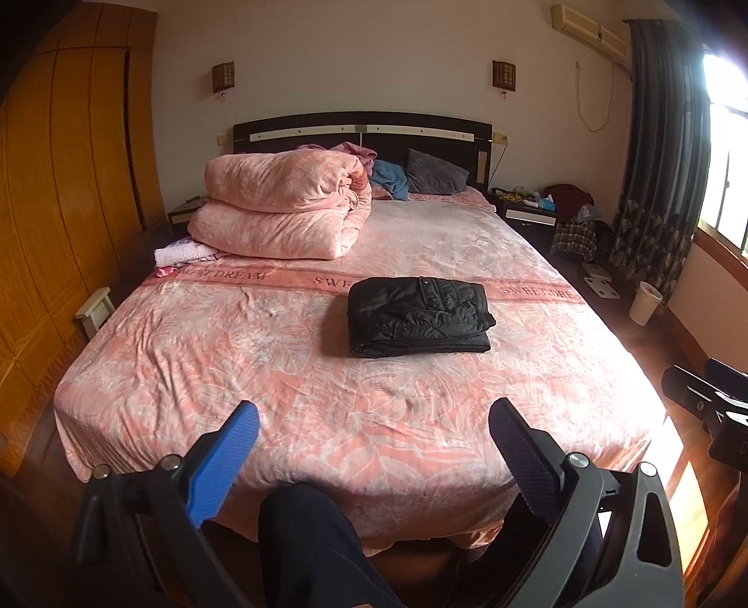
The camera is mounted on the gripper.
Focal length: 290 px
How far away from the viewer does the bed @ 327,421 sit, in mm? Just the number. 474
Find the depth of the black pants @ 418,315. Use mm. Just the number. 588
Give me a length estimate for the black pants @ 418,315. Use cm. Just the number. 32.6
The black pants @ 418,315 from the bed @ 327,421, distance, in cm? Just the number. 27.8
